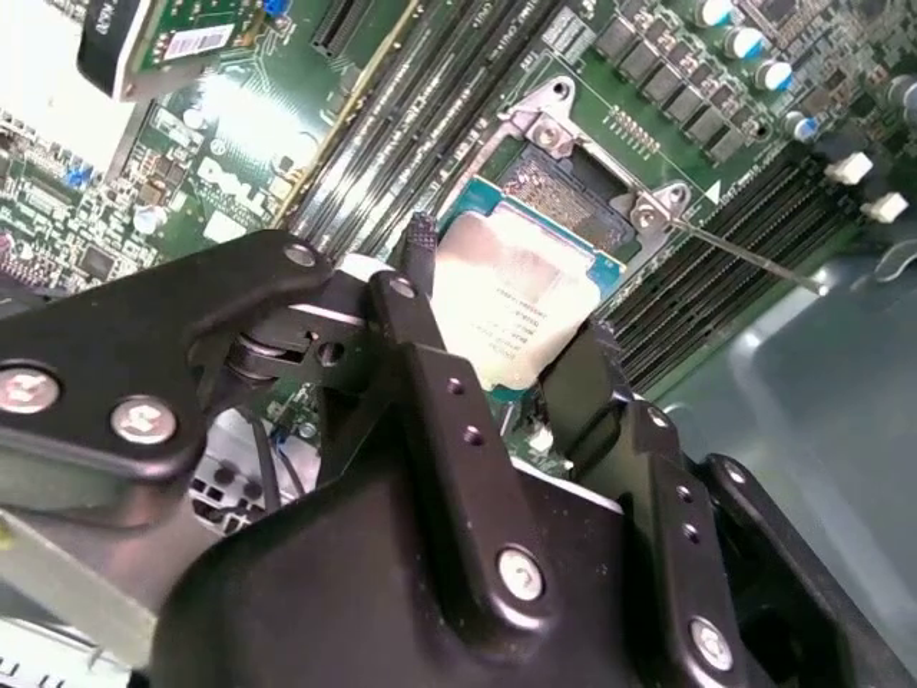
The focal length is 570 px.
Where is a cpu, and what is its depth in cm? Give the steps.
Position in the image: (509, 294)
Endpoints: (435, 249), (571, 336)
Apparent span = √((571 - 435)² + (336 - 249)²) = 161 px
True span ≈ 4.2 cm
Depth = focal length · true span / apparent span = 570 · 4.2 / 161 = 14.9 cm
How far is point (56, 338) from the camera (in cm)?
6.4
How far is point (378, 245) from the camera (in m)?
0.214
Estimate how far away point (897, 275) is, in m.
0.188
